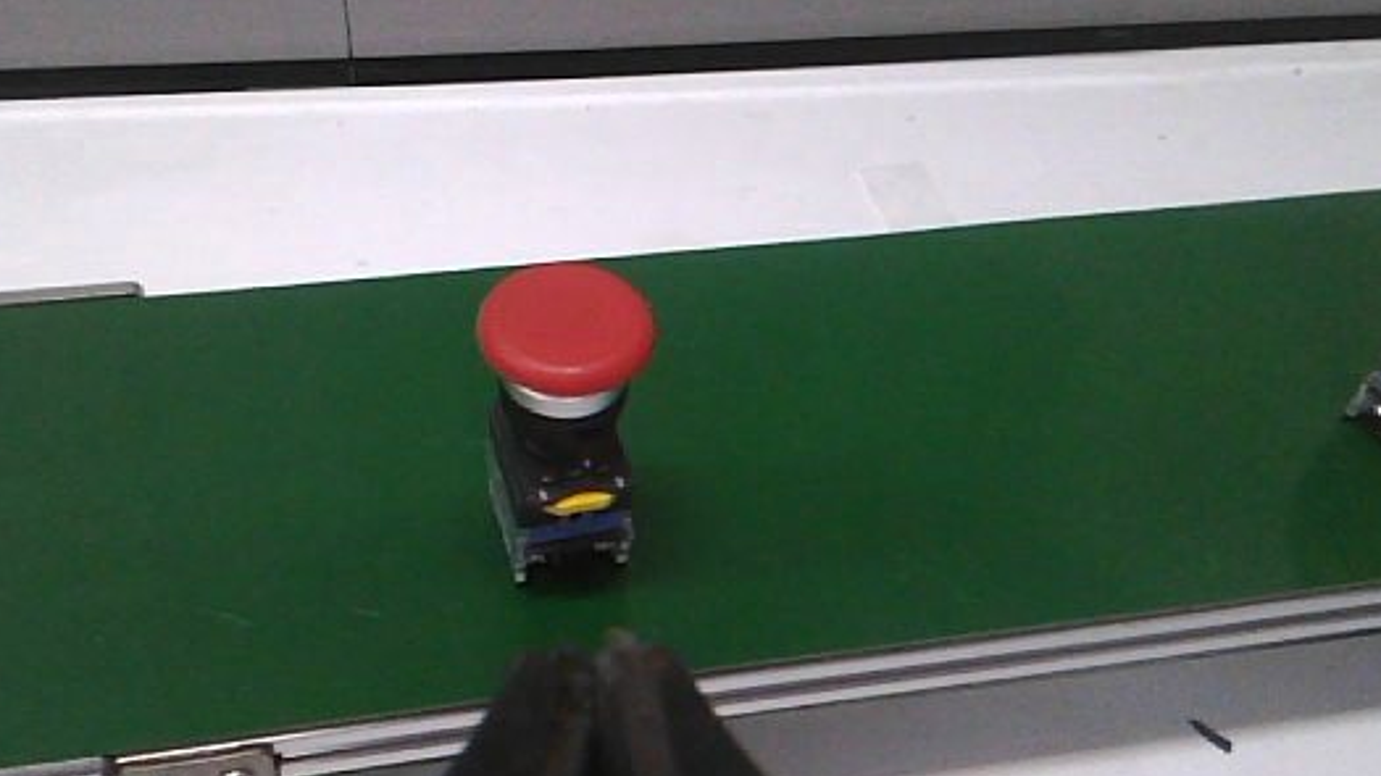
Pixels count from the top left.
The true width of the red button is 4 centimetres.
Relative to the camera, the red button sits at a depth of 27 centimetres.
